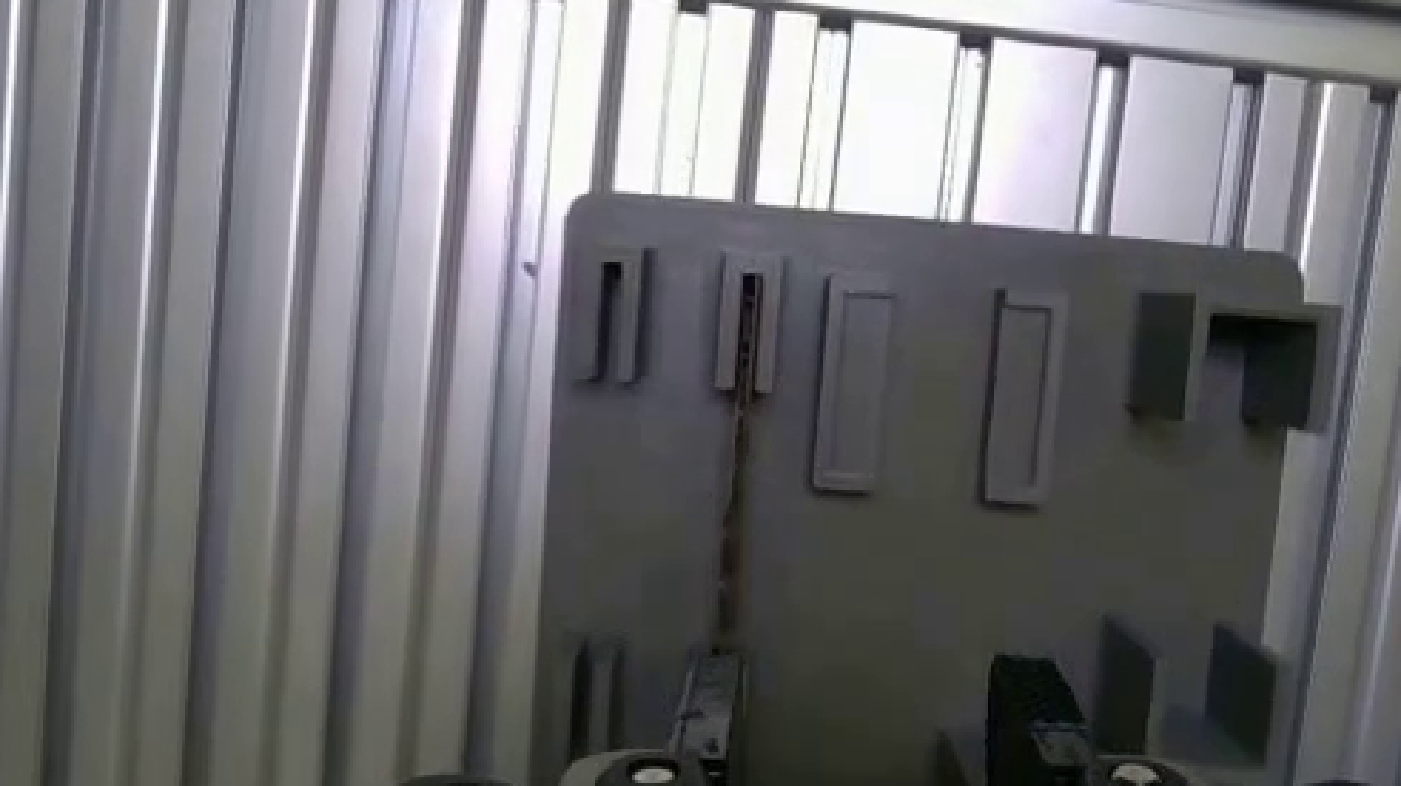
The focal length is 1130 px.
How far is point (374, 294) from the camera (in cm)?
31.1
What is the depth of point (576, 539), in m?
0.309
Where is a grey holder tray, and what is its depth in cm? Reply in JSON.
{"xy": [1020, 431], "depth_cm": 30.7}
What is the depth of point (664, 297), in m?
0.303
